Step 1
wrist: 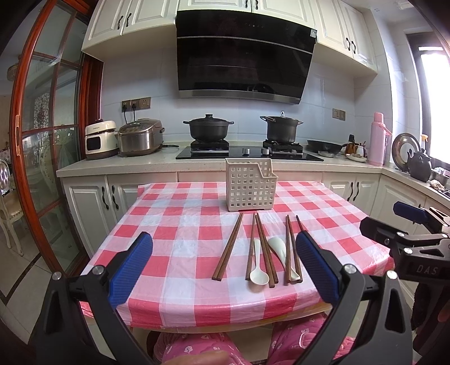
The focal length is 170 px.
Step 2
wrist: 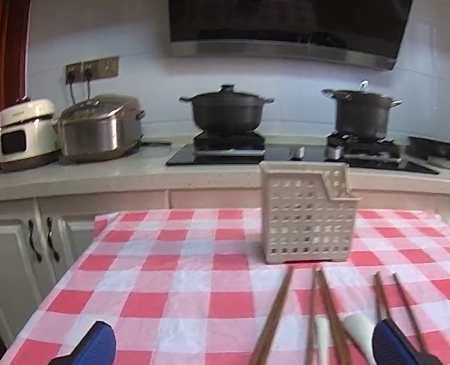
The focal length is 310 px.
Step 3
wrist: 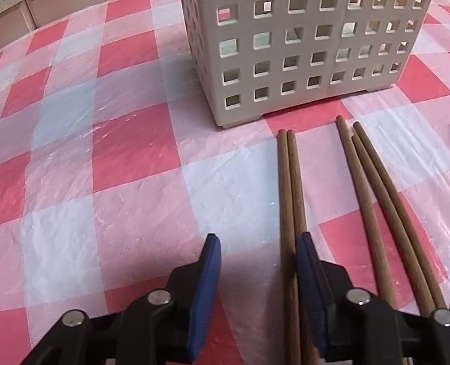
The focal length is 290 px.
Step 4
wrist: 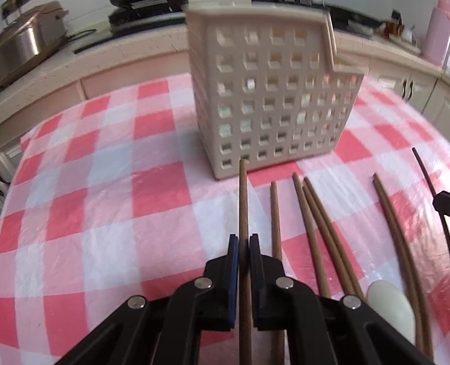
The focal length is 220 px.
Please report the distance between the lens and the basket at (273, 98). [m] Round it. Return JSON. {"answer_m": 0.15}
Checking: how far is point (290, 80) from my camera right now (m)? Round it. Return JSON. {"answer_m": 0.14}
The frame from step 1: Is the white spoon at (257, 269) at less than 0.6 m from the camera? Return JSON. {"answer": true}
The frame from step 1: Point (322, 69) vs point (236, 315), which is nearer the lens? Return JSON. {"answer": "point (236, 315)"}
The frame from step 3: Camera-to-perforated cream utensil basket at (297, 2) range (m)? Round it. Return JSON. {"answer_m": 0.11}
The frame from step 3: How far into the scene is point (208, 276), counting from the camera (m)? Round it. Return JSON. {"answer_m": 0.09}
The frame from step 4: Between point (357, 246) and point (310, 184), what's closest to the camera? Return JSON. {"answer": "point (357, 246)"}
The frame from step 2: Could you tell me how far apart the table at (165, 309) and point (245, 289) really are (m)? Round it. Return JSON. {"answer_m": 0.11}
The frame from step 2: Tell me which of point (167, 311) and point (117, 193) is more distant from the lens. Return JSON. {"answer": "point (117, 193)"}
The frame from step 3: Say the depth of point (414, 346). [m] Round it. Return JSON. {"answer_m": 0.06}
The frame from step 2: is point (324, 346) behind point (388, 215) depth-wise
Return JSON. {"answer": false}
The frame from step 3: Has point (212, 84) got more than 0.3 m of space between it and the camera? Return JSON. {"answer": false}
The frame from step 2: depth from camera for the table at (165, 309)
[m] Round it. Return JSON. {"answer_m": 0.36}
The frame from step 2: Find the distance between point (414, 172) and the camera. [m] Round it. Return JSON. {"answer_m": 0.79}
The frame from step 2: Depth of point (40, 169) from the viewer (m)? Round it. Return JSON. {"answer_m": 0.94}
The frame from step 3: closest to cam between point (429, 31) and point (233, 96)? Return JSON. {"answer": "point (233, 96)"}
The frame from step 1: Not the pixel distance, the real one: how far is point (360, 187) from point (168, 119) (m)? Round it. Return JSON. {"answer_m": 1.46}
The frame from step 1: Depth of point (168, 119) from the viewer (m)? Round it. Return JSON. {"answer_m": 1.21}
